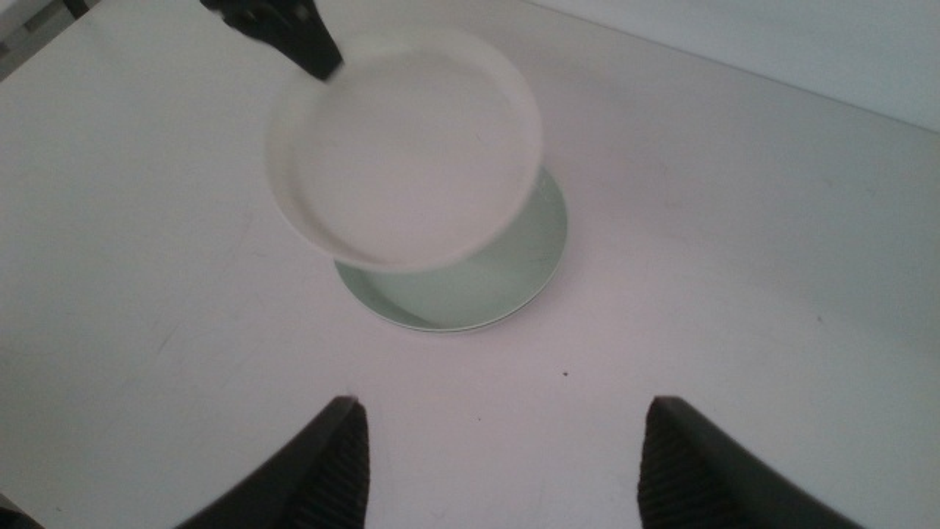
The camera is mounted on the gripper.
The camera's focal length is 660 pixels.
How far should you strafe to line up with the white bowl seen at x=411, y=162? No need to be exact.
5 cm left, more or less.
Find: distance between gripper tips and the green bowl seen at x=505, y=279. No need to be exact.
39 cm.
how much further does the gripper need to advance to be level with the white bowl seen at x=411, y=162
No need to be exact.
34 cm forward.
